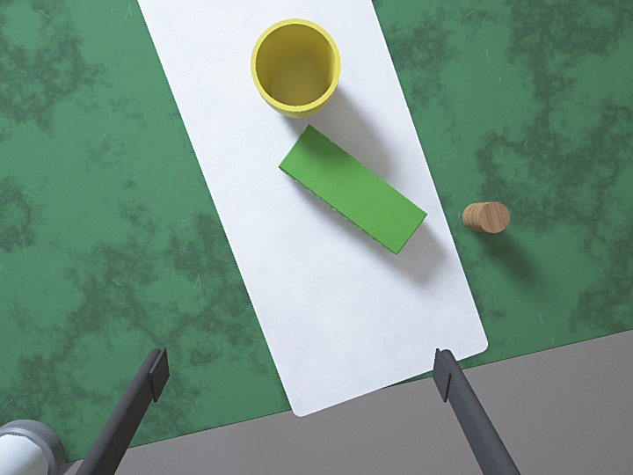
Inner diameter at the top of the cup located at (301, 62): 75 millimetres
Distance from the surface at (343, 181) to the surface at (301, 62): 140 millimetres
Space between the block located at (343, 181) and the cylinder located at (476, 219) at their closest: 49 millimetres
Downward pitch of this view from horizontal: 87°
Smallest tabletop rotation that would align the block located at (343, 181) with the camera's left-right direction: 37°
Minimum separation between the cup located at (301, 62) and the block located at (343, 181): 8 millimetres
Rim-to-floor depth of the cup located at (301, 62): 61 millimetres
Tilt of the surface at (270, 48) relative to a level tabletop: 84°
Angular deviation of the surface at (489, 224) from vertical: 89°
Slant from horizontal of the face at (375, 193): 0°
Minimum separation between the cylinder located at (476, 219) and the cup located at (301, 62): 187 millimetres
